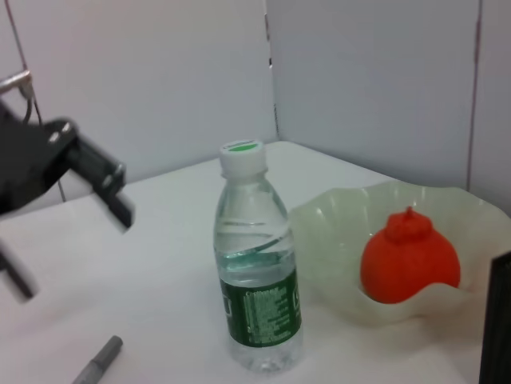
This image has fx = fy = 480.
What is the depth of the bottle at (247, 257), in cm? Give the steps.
Real span ~ 5.6 cm
Edges: (216, 261), (294, 252)
Apparent span = sqrt((294 - 216)**2 + (261 - 252)**2) = 79 px
Depth = focal length * real span / apparent span = 480 * 5.6 / 79 = 34.0 cm
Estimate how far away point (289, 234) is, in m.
0.345
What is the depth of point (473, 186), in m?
0.614
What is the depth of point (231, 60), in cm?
83.8
